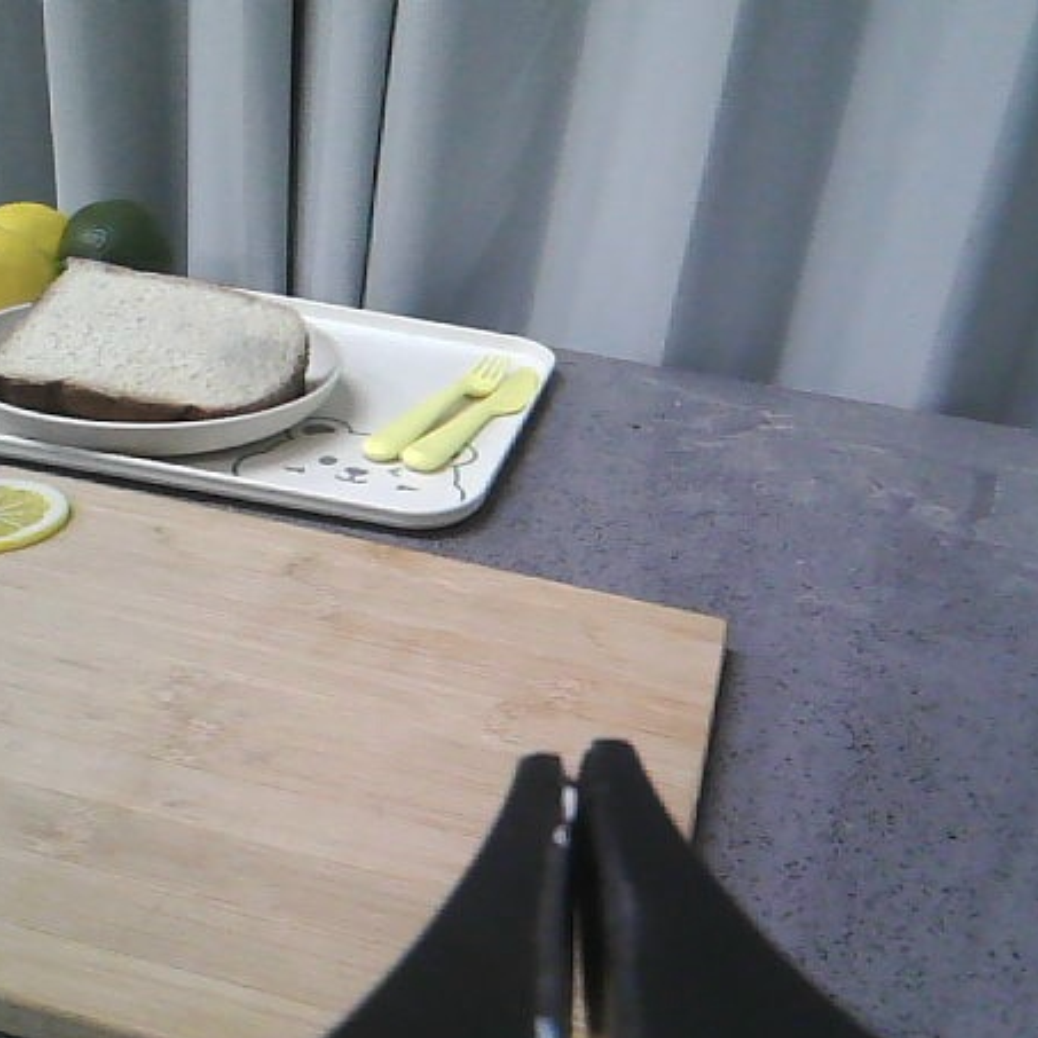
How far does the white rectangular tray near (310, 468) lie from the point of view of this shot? The depth is 56.1 cm.
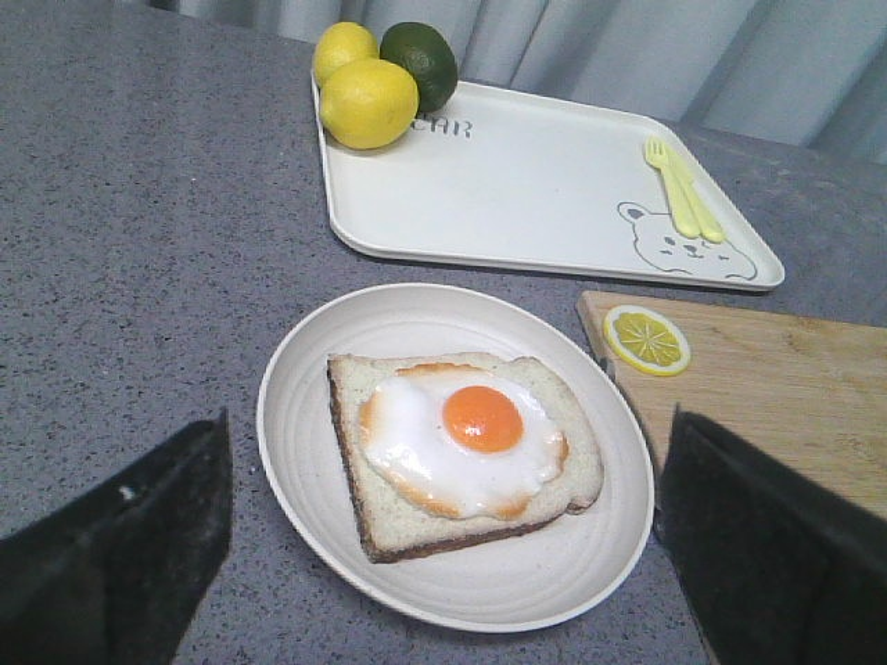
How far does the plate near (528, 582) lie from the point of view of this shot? The depth is 30.6 cm.
